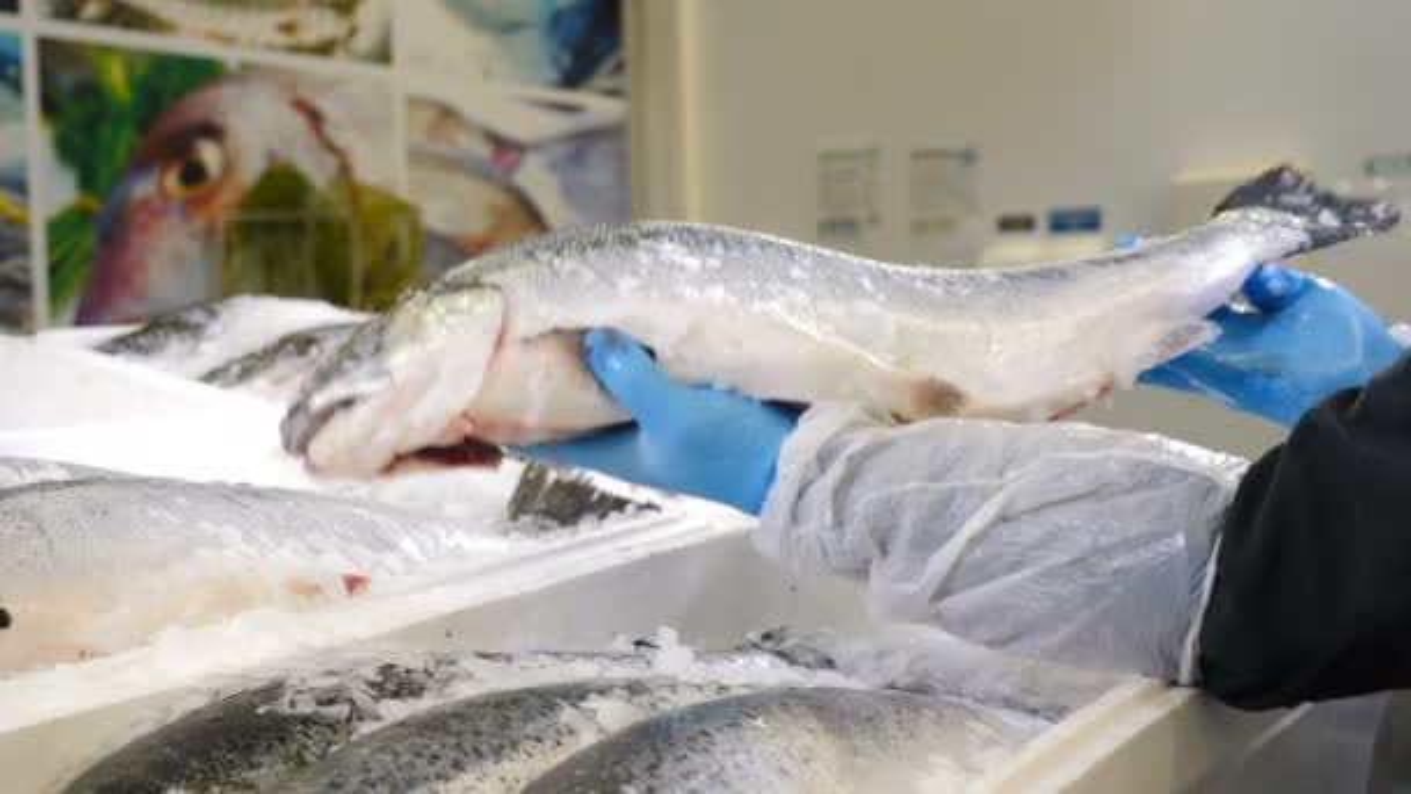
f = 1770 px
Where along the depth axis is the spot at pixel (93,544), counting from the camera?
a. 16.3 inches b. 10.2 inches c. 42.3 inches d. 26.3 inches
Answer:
c
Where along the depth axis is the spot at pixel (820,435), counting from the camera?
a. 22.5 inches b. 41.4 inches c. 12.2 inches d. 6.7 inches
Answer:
b
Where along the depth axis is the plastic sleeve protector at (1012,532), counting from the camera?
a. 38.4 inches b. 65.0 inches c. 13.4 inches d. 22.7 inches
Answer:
a
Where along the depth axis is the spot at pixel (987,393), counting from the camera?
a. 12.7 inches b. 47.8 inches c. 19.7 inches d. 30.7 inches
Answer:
b
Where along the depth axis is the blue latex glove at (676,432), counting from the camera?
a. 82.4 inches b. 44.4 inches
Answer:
b
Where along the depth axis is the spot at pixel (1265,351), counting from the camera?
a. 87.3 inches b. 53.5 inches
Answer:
b
